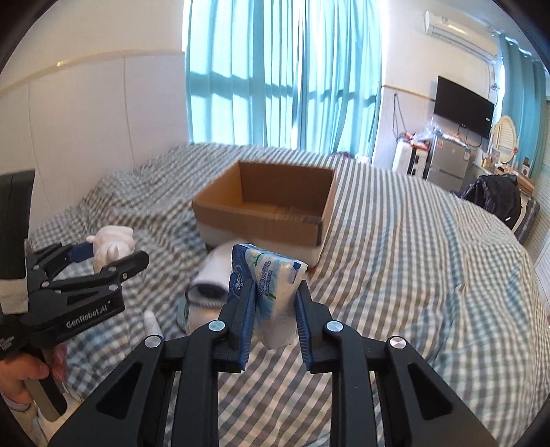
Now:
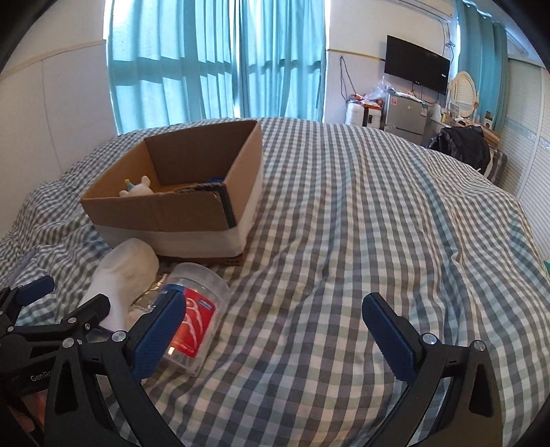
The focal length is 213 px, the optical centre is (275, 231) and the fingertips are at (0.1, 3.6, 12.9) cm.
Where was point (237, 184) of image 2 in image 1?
[325, 220]
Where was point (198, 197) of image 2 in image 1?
[302, 224]
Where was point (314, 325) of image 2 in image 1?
[359, 314]
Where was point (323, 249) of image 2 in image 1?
[368, 270]
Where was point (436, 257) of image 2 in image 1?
[444, 287]
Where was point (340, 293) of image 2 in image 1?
[376, 299]
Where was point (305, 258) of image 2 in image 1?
[356, 274]
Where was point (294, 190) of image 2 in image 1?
[351, 225]
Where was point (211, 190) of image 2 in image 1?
[313, 223]
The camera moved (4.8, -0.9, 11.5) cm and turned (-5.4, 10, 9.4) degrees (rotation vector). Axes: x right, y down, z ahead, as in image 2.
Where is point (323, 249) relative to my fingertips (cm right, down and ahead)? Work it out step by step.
Match in image 1: (368, 270)
Lens distortion: too large to triangulate
Depth by eye ≈ 24.0 cm
Right of the camera ≈ 5.6 cm
Down from the camera ≈ 2.1 cm
From the fingertips = (right, down, depth) − fingertips = (5.6, 2.1, 24.0) − (0.1, 3.6, 12.9) = (5.5, -1.5, 11.1) cm
If I closed now, would that point be between the fingertips? no
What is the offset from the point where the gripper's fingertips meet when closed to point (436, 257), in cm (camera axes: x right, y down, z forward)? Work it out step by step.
Match in image 1: (444, 287)
Lens distortion: too large to triangulate
Depth by eye ≈ 20.8 cm
Right of the camera ≈ 20.2 cm
Down from the camera ≈ 3.3 cm
From the fingertips = (right, down, depth) − fingertips = (20.2, 3.3, 20.8) − (0.1, 3.6, 12.9) = (20.1, -0.3, 7.9) cm
If I closed now, would that point be between the fingertips? no
